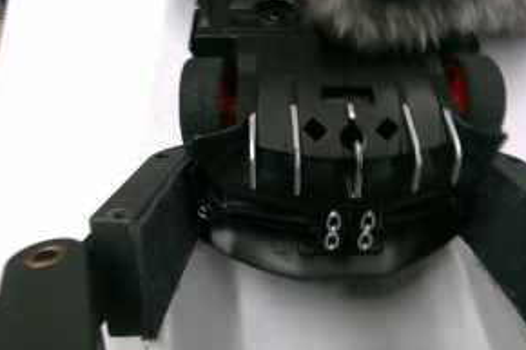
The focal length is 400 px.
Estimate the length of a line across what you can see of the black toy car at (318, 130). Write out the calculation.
True size ≈ 6.1 cm
Opposite edges: (184, 67), (461, 198)
Apparent size = √((461 − 184)² + (198 − 67)²) = 306 px
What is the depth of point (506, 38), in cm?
14.1
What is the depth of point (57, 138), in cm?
11.8
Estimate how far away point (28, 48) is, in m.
0.133
